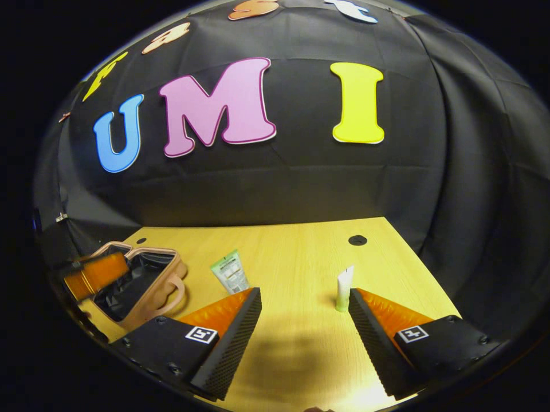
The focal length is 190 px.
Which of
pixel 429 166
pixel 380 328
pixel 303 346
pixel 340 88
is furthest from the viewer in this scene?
pixel 429 166

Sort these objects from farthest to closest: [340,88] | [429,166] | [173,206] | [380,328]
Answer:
[173,206] > [429,166] > [340,88] > [380,328]

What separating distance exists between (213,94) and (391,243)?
2.321 ft

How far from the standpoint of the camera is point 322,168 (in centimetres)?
51.6

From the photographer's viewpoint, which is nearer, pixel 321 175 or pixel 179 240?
pixel 321 175

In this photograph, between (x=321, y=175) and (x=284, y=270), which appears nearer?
(x=284, y=270)

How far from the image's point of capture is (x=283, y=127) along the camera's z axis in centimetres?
46.4

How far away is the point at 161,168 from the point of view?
0.546 meters

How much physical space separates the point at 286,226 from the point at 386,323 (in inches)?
22.14

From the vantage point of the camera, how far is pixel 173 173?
55.6 cm

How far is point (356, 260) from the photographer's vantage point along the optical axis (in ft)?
1.326

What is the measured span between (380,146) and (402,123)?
0.125 m

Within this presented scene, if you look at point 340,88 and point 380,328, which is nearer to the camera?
point 380,328

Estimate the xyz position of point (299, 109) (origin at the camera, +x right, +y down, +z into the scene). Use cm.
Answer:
(5.6, -29.8, 43.5)

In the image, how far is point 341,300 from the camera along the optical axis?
25.5 centimetres

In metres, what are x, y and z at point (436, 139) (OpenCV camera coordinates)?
(0.546, -0.274, 0.412)

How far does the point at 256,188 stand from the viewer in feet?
1.863

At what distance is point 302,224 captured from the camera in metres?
0.627

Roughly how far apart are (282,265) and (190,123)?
0.531 meters

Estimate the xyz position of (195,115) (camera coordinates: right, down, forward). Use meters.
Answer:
(-0.249, -0.303, 0.453)

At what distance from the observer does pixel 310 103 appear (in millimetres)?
424

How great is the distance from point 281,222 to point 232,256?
13.88 inches

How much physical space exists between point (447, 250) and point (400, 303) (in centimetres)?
43.2
